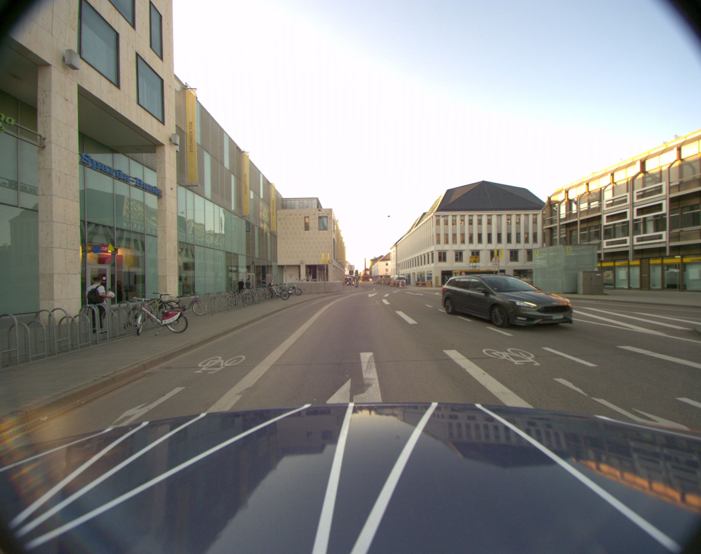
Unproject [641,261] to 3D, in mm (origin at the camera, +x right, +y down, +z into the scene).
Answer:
(27633, -1772, 23517)

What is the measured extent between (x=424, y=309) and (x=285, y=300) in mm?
10511

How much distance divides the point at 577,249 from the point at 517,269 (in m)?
25.2

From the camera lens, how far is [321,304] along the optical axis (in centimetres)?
1598

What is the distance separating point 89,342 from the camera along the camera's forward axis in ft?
22.6

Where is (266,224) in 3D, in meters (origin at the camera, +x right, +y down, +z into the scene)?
(-13.27, -8.62, 38.31)

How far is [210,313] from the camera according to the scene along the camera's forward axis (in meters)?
11.5

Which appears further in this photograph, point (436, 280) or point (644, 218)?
point (436, 280)

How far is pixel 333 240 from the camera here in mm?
44069

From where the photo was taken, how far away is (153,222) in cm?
1690

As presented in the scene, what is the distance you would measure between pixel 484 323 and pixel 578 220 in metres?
32.9

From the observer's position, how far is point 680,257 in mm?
20700

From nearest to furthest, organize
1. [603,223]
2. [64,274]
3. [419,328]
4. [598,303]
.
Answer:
1. [419,328]
2. [64,274]
3. [598,303]
4. [603,223]

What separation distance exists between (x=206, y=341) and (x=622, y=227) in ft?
125

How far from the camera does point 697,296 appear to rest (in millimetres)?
17398

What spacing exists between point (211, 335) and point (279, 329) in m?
2.03

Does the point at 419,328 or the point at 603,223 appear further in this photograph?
the point at 603,223

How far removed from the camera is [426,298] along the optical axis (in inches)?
680

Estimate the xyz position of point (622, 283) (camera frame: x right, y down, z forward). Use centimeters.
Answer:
(2783, 36, 2527)

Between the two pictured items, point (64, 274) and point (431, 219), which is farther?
point (431, 219)

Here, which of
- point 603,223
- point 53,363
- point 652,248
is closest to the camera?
point 53,363

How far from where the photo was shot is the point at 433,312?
1075cm

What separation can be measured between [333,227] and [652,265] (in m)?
38.3
